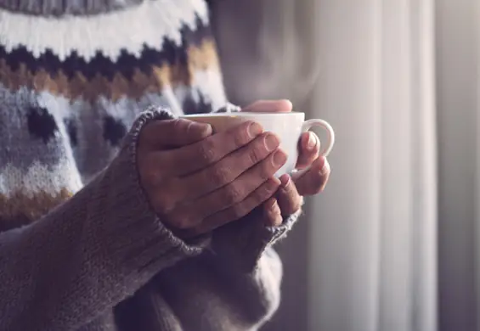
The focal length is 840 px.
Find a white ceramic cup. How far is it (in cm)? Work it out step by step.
Position in the image: (272, 125)
Endpoints: (182, 116), (333, 142)
Apparent size = sqrt((333 - 182)^2 + (142 - 116)^2) = 153 px
Actual size: about 12.3 cm
Distance from the camera = focal length * actual size / apparent size = 840 * 12.3 / 153 = 67.5 cm
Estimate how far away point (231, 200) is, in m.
0.659
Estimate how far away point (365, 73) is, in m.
0.944
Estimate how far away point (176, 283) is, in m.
0.852
